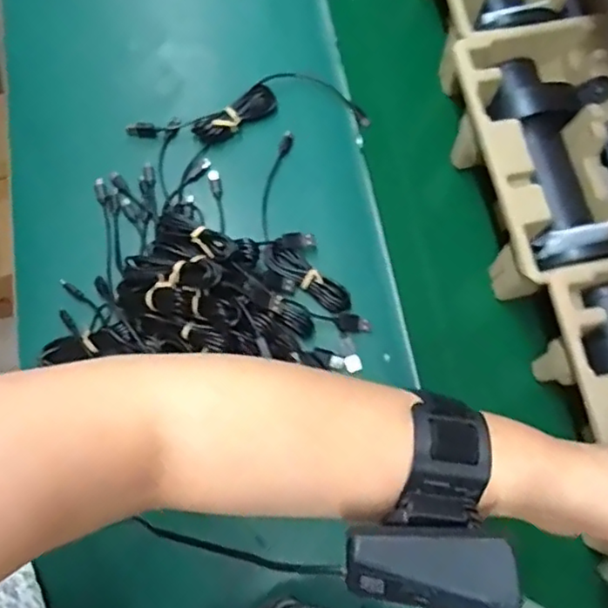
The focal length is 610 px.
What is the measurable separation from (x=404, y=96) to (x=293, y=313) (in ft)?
0.988

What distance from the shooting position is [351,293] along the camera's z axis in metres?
0.566

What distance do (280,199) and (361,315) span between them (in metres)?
0.139

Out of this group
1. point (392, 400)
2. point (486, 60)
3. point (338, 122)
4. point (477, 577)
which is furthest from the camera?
point (338, 122)

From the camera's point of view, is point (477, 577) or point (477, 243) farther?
point (477, 243)

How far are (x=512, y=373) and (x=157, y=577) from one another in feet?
1.261

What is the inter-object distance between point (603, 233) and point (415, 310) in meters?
0.202

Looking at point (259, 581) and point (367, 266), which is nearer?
point (259, 581)

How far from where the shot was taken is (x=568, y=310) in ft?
1.513

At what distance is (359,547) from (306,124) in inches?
17.87

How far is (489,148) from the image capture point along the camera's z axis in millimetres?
503

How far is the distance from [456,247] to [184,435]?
1.464 ft

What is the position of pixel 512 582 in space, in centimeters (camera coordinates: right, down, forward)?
(8.4, 11.2, 25.2)

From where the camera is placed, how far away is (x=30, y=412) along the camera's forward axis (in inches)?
8.75

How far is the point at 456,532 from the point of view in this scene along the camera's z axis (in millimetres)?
264

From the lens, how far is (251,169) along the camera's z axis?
0.599 meters

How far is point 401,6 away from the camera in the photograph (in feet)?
2.345

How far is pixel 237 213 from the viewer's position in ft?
1.923

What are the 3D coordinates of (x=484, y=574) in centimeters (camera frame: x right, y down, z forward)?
(7.4, 11.0, 25.4)

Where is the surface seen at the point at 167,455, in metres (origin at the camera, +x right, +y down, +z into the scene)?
(-0.055, 0.061, 0.246)

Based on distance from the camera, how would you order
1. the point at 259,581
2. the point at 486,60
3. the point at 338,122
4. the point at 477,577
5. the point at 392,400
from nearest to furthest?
the point at 477,577 < the point at 392,400 < the point at 259,581 < the point at 486,60 < the point at 338,122

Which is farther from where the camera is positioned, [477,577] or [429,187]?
[429,187]

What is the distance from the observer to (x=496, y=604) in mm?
250
